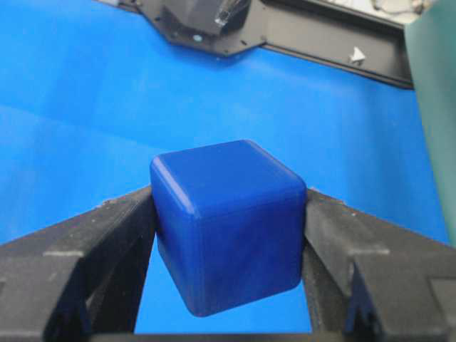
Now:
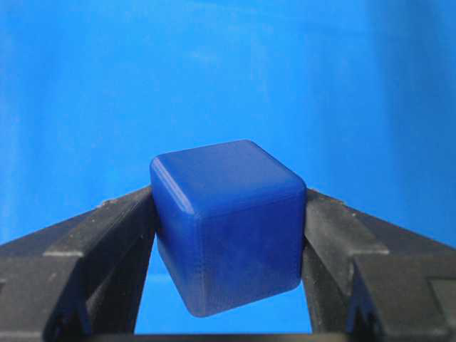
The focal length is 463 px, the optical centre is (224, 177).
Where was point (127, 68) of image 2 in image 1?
hidden
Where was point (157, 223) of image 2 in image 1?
on the gripper
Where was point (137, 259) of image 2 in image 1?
on the gripper
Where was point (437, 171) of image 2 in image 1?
hidden
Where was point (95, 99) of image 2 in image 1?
hidden
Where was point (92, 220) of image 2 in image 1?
on the gripper
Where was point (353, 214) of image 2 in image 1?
on the gripper
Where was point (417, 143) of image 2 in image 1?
hidden
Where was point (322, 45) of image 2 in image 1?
hidden
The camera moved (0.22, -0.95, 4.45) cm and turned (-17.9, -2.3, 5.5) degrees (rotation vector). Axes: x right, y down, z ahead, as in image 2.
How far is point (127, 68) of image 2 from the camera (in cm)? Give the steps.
Match in image 1: hidden, so can't triangulate
Depth by eye ≈ 43.9 cm
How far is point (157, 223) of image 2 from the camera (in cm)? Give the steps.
Match in image 1: it moves with the camera, so can't triangulate
Depth by eye ≈ 14.3 cm
